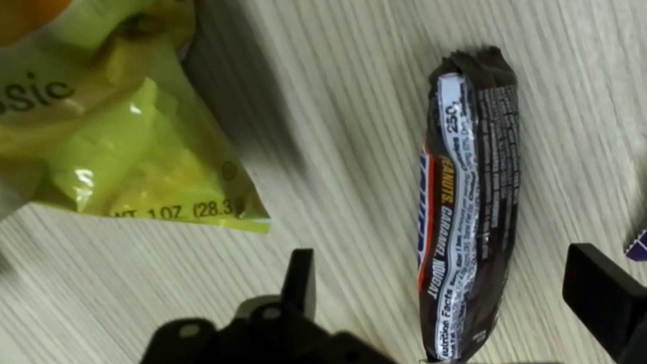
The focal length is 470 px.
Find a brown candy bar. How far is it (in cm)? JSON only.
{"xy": [470, 211], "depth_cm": 16.2}
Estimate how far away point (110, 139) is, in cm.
13.2
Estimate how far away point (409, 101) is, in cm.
18.2
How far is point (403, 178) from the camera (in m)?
0.195
